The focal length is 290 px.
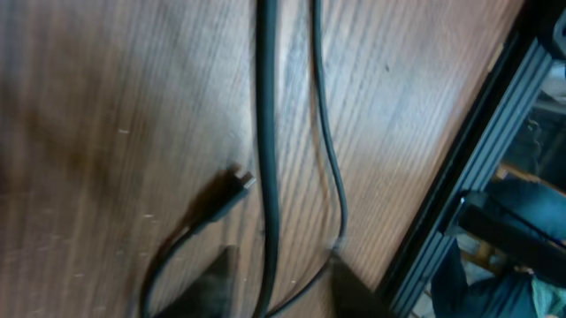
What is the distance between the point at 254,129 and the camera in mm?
145

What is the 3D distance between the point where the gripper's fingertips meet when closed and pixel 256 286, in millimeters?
117

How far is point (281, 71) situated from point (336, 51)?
0.034 metres

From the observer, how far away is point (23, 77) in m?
0.093

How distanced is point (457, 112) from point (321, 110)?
0.144m

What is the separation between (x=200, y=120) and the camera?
12.9 cm

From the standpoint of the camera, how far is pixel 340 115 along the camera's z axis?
17.0 centimetres

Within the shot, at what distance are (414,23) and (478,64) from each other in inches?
3.57

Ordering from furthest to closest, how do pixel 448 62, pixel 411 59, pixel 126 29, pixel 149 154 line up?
pixel 448 62 → pixel 411 59 → pixel 149 154 → pixel 126 29

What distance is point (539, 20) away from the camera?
0.214 metres

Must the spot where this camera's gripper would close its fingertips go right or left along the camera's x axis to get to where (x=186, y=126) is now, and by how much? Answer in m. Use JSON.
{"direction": "left", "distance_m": 0.042}

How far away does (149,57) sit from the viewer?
0.357 feet

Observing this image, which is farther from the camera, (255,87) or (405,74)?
(405,74)

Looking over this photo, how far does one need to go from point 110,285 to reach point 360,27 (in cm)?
18.3

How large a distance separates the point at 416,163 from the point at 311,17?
0.510 feet

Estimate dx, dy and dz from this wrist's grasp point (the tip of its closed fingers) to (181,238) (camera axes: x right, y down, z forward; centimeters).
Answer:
(-5.1, 0.7, 5.1)

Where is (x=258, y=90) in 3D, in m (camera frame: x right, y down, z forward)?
(-0.012, -0.033, 0.137)

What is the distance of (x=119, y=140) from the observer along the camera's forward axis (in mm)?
116

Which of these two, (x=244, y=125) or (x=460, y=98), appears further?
(x=460, y=98)

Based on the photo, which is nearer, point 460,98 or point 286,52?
point 286,52

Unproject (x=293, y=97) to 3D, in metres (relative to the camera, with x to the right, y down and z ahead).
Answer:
(0.005, -0.032, 0.149)

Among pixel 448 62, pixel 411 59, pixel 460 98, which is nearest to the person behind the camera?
pixel 411 59

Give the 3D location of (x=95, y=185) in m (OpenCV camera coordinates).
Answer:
(-0.078, 0.011, 0.118)

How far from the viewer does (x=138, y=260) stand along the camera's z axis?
0.467ft

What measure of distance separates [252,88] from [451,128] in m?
0.188

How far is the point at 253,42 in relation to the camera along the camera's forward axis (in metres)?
0.127

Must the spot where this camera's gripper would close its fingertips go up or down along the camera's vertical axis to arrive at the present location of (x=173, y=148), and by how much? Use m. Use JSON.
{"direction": "up", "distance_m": 0.039}
